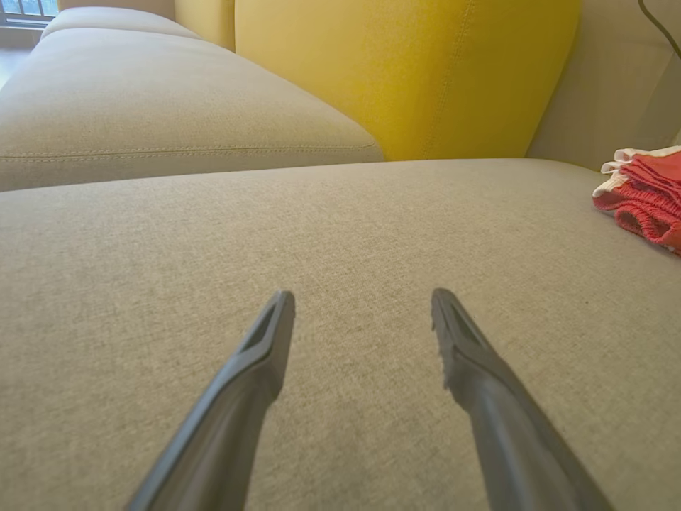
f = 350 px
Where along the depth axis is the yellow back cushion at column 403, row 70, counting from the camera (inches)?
I'd estimate 23.3 inches.
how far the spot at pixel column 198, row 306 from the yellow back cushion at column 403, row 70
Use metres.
I'd say 0.582 metres.
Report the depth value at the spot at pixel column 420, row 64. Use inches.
I'd say 22.1 inches.
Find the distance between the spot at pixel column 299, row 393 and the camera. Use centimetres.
That's 11.9 centimetres.
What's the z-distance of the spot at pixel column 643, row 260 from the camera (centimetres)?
Roughly 24.9 centimetres.
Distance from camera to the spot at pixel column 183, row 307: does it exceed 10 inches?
No.
